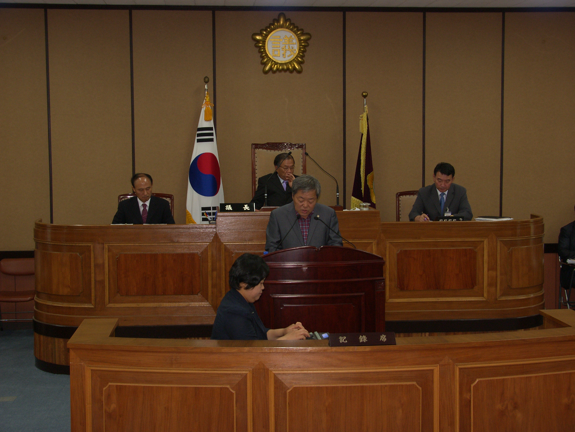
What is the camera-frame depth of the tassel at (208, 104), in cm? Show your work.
Edge pixels: (207, 91), (207, 121)
Real size parallel to the image plane: about 26.4 cm
Size in the image = 121 - 91 = 30 px
Focal length: about 1000 px
Distance from the camera = focal length * real size / size in the image = 1000 * 26.4 / 30 = 880.0 cm
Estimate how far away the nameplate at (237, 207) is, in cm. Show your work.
Edge pixels: (219, 207), (254, 206)
Real size parallel to the image plane: about 27.5 cm
Size in the image = sqrt((254 - 219)^2 + (207 - 206)^2) = 35 px
Distance from the camera = focal length * real size / size in the image = 1000 * 27.5 / 35 = 785.7 cm
